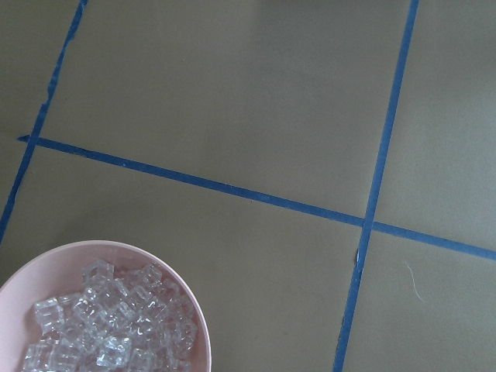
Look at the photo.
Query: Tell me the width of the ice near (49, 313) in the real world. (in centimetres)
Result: Best guess: 2.5 centimetres.
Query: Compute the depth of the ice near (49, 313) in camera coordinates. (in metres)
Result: Roughly 0.351 metres.
